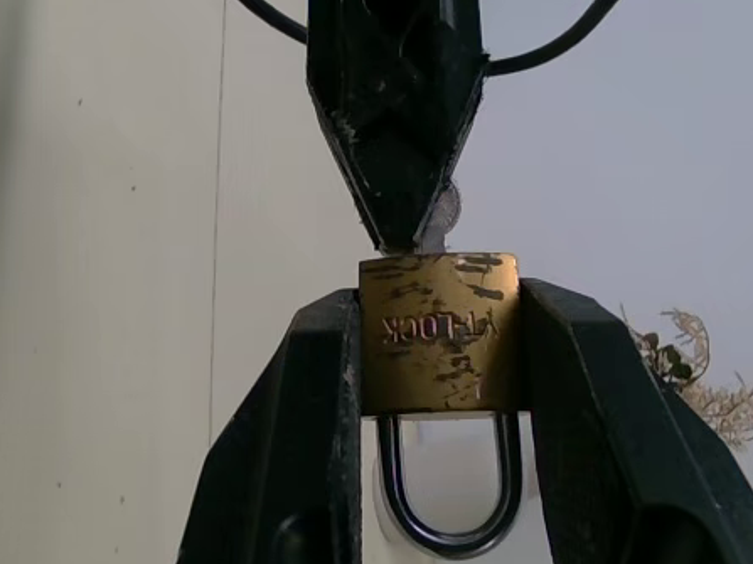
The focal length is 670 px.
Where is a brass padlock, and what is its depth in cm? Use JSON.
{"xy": [437, 332], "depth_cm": 9.4}
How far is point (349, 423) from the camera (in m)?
0.073
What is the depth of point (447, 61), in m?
0.099
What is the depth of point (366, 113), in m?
0.101
